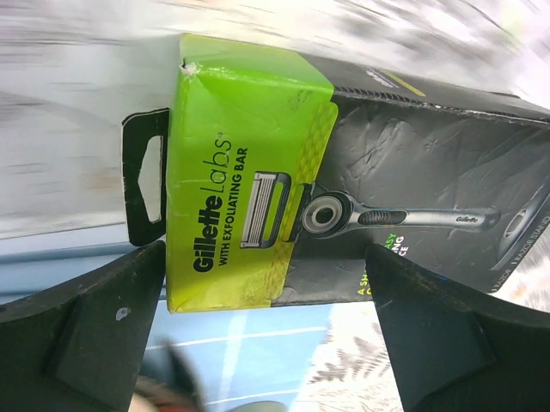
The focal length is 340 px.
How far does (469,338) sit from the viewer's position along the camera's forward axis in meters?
0.07

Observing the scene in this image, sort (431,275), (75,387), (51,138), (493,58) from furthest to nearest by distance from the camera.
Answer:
(493,58), (51,138), (431,275), (75,387)

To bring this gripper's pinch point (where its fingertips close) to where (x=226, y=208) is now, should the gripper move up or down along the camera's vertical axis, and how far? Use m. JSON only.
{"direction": "up", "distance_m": 0.018}

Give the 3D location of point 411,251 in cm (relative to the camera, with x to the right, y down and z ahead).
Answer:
(6.3, 1.9, 14.8)

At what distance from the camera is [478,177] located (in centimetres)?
13.4

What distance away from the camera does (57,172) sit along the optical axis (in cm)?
14.7

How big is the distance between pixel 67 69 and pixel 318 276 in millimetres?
128

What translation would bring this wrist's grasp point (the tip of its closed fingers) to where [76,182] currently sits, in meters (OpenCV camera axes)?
(-0.085, -0.030, 0.002)

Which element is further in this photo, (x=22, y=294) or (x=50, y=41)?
(x=22, y=294)

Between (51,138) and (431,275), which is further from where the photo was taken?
(51,138)

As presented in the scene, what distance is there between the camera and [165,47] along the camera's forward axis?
0.428 ft

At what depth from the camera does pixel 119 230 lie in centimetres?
17.0

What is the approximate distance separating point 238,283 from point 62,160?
0.305 feet

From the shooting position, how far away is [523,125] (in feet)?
0.41

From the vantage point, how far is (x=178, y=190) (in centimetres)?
10.4

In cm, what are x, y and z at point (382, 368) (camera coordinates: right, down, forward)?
(11.3, 15.7, 33.0)

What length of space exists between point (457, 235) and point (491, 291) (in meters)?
0.06

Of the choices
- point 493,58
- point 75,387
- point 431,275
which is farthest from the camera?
point 493,58

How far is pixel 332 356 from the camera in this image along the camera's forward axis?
11.47 inches

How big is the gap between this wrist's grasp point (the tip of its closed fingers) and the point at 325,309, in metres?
0.12

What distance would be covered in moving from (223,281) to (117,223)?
7.3 cm

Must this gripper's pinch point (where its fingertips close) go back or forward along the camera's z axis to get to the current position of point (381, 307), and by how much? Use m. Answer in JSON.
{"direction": "back", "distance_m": 0.022}

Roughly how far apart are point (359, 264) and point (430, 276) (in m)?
0.04

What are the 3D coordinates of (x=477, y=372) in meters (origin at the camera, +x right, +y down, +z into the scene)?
(0.044, 0.034, 0.070)

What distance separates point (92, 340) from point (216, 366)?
0.607ft

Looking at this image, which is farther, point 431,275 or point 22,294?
point 22,294

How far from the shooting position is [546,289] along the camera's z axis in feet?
1.08
